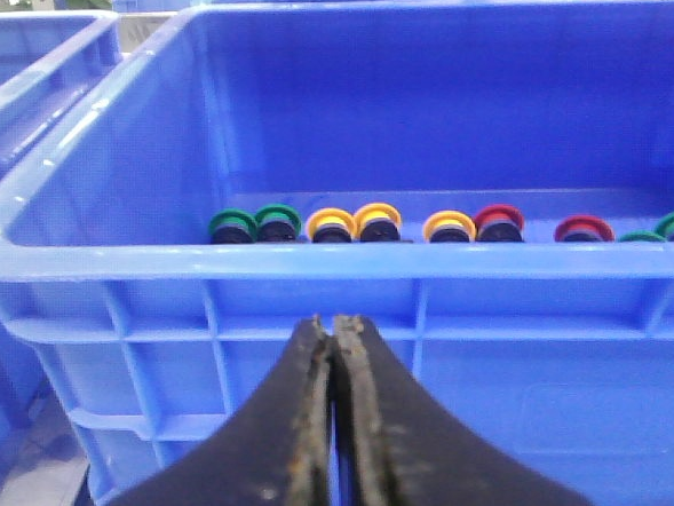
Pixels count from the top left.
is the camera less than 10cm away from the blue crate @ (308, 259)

No.

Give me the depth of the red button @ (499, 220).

I'd say 41.0cm.

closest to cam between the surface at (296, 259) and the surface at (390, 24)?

The surface at (296, 259) is closer to the camera.

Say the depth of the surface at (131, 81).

28.5cm or so.

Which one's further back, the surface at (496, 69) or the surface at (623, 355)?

The farther one is the surface at (496, 69).

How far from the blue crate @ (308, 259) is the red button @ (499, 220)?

Around 27.6cm, point to point.

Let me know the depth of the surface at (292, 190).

49.4cm.

